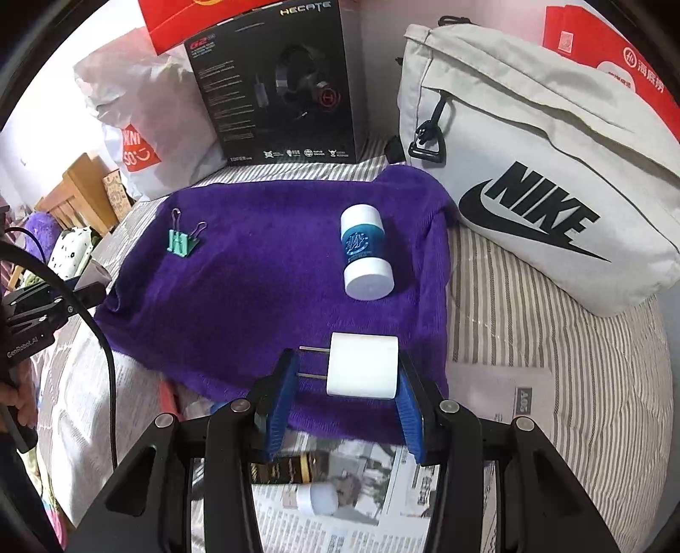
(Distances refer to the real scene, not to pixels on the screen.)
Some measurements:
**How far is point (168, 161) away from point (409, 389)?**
16.2 inches

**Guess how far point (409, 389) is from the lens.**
3.4 inches

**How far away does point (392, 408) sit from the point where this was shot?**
6.2 inches

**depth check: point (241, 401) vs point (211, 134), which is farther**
point (211, 134)

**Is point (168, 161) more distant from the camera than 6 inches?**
yes

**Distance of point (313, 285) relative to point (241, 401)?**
5.8 inches

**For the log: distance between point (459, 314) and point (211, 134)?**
16.1 inches

